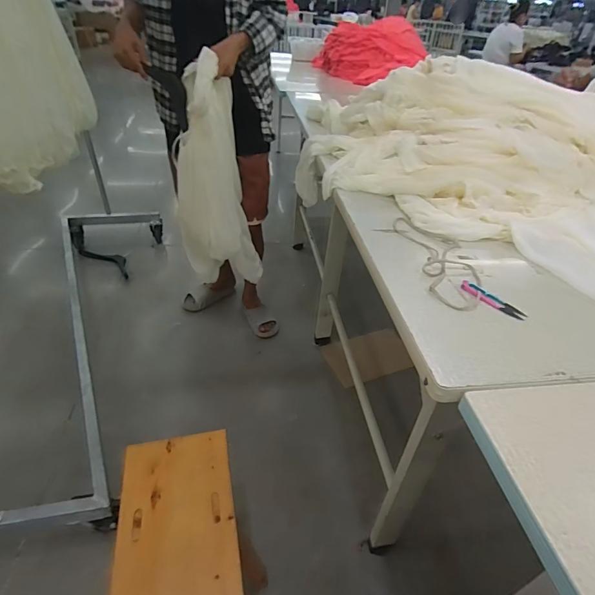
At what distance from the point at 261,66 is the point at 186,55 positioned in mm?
253

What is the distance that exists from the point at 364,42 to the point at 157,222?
1372 mm

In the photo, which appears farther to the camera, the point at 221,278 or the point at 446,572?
the point at 221,278

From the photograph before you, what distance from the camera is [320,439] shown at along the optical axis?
1226 mm

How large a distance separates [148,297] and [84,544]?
93.0 cm

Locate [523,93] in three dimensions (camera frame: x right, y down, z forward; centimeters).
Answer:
(55.0, -49.5, 93.5)

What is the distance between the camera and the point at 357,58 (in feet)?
6.391

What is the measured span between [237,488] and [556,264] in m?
0.902

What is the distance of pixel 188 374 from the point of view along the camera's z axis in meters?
1.377

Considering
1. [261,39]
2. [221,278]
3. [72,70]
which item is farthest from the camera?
[221,278]

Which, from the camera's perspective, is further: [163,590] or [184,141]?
[184,141]

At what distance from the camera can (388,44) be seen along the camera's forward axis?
187.0cm

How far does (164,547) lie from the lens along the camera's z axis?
0.618 metres

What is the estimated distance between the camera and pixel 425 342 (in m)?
0.516

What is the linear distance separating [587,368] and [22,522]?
108.5 cm

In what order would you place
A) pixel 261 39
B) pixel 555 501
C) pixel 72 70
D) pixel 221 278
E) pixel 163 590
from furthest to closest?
pixel 221 278, pixel 261 39, pixel 72 70, pixel 163 590, pixel 555 501

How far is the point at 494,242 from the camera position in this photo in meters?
0.740

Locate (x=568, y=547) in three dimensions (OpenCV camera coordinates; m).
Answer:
(0.232, 0.214, 0.329)

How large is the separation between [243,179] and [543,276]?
893 millimetres

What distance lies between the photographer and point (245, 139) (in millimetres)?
1183

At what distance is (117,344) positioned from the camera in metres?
1.442

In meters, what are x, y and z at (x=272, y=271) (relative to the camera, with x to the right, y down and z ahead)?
(-0.124, -0.130, 1.916)

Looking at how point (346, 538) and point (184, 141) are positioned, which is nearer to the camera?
point (346, 538)
